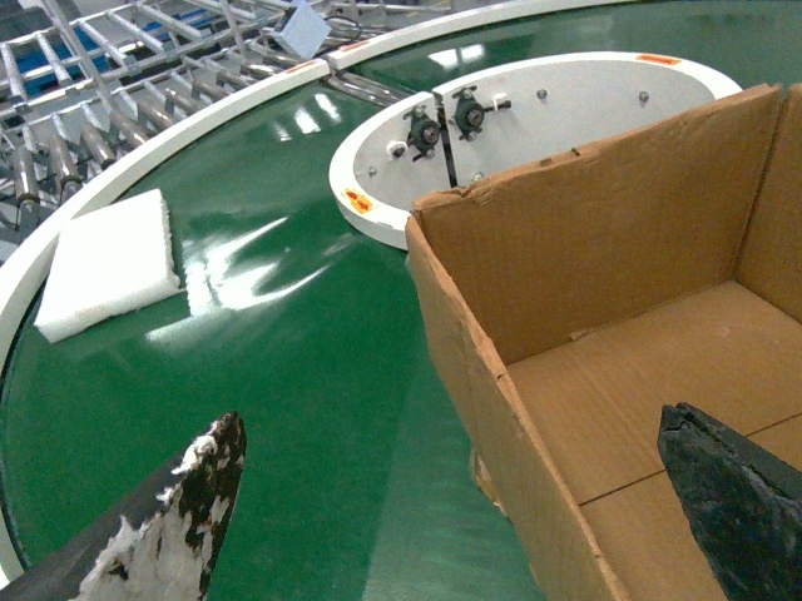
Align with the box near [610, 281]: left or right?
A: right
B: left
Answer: A
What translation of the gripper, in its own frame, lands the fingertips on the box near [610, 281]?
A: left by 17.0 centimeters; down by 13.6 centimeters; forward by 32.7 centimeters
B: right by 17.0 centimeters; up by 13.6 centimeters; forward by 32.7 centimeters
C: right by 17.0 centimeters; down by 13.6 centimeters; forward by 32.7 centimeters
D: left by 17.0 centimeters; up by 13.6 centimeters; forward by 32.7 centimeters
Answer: C
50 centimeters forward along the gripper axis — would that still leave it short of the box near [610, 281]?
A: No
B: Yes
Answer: A
